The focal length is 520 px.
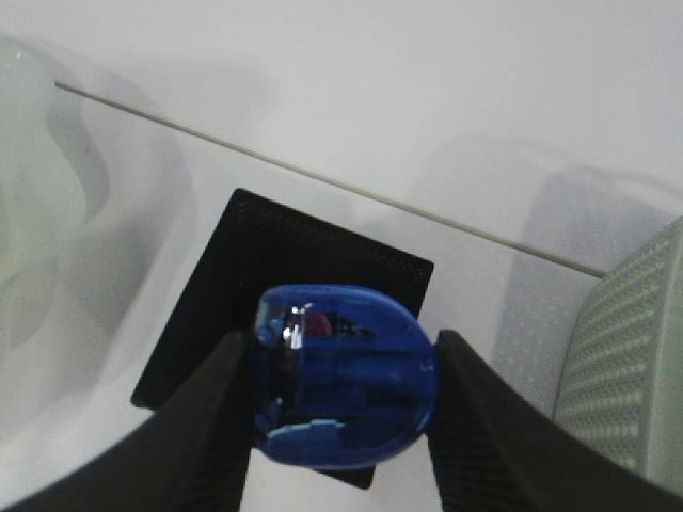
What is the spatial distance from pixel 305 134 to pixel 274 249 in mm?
147

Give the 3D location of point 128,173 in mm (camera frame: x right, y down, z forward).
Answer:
(-117, -34, 287)

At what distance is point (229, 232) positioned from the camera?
0.561 feet

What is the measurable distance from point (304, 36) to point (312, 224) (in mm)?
204

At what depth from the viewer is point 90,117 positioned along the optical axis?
0.972ft

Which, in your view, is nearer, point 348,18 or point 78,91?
point 78,91

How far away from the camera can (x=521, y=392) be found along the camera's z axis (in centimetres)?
27.3

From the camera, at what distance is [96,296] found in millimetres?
260

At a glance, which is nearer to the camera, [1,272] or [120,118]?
[1,272]

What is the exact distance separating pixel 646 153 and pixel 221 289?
302 millimetres

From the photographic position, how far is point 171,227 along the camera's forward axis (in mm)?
279

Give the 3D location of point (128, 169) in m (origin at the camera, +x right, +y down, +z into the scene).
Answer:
(-0.118, -0.036, 0.288)

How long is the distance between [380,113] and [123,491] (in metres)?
0.29

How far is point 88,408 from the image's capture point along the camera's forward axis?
24.1 cm

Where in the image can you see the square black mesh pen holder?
(219, 280)

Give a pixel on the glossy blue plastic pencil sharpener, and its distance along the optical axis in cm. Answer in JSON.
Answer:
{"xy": [344, 376], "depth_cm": 10.9}

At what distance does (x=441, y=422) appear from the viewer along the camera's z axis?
103mm

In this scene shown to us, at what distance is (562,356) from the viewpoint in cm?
28.3

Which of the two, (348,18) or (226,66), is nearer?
(226,66)
